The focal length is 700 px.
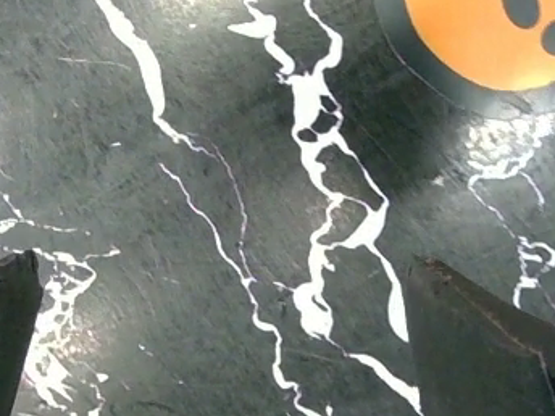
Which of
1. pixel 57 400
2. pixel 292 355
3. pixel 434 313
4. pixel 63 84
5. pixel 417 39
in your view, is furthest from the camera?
pixel 57 400

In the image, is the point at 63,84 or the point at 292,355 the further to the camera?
the point at 292,355

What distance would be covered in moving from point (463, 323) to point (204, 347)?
0.497 ft

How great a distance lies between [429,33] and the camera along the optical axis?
0.20 meters

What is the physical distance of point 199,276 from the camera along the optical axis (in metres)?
0.24

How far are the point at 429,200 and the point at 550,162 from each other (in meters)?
0.04

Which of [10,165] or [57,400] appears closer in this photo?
[10,165]

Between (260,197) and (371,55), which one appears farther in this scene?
(260,197)

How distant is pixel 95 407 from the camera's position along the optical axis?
26.5 cm

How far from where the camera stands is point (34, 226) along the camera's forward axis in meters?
0.24

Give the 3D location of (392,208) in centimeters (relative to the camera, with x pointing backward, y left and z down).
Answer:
(-21.9, -3.6, 0.0)

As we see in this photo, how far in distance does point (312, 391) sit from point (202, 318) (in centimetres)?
4.6

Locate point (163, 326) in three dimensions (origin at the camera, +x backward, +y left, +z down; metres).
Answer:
(-0.248, 0.040, 0.042)

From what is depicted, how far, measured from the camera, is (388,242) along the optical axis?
0.22 meters

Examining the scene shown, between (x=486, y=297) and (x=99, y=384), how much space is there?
183 millimetres

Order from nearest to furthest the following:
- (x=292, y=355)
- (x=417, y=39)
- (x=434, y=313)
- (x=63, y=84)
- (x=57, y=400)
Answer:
(x=434, y=313)
(x=417, y=39)
(x=63, y=84)
(x=292, y=355)
(x=57, y=400)

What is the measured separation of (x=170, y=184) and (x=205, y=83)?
36 mm

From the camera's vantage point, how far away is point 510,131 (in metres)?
0.21

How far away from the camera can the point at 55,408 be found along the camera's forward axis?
0.27 metres

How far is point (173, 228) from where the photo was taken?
233mm

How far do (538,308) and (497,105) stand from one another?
0.223 ft

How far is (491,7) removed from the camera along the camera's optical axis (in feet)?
0.63

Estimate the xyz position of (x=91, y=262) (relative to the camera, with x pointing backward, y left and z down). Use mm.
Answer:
(-242, 65, 19)
